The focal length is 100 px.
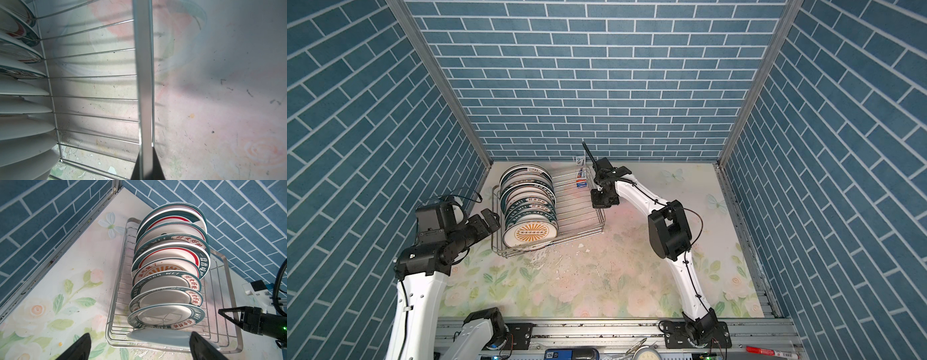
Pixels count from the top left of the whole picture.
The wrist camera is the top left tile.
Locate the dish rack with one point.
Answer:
(143, 78)

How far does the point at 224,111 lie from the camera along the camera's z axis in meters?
0.128

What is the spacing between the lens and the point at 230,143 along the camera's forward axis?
131 millimetres

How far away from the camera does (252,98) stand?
11.7 cm

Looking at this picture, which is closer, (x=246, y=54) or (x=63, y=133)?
(x=246, y=54)

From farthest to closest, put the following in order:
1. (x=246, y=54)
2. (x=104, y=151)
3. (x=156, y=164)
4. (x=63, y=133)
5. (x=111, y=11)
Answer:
(x=63, y=133), (x=104, y=151), (x=111, y=11), (x=246, y=54), (x=156, y=164)

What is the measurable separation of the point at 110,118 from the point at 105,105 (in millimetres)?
25

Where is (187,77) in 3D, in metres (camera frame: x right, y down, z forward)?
(0.056, -0.020, 0.134)

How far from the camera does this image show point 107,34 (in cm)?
15.9

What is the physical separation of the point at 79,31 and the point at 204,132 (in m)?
0.249

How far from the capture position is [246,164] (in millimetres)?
130

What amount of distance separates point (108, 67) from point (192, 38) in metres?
0.130

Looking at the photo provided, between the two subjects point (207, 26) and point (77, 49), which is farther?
point (77, 49)

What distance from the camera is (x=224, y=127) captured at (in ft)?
0.429

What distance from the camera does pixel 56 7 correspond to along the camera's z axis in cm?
18.1

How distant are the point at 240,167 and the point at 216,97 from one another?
0.306 ft

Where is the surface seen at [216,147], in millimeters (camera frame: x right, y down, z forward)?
(97, 68, 138)

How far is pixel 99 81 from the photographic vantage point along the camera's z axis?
17.8cm
